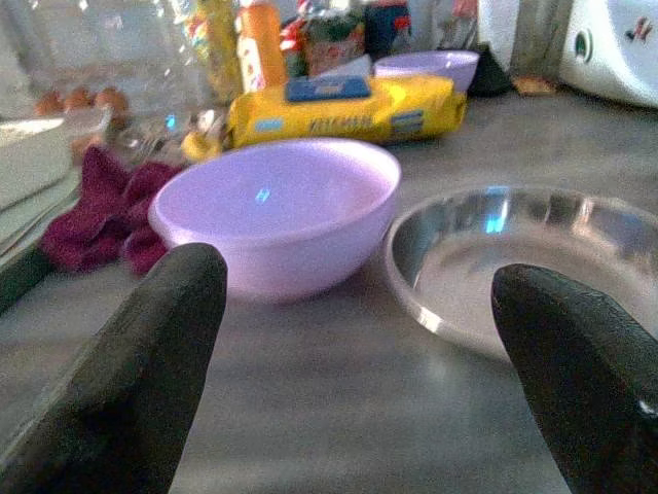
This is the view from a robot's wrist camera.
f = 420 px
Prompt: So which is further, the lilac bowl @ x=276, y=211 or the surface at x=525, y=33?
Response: The surface at x=525, y=33 is further away.

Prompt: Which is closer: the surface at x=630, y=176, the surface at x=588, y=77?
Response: That would be the surface at x=630, y=176.

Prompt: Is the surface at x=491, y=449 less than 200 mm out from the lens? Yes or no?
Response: yes

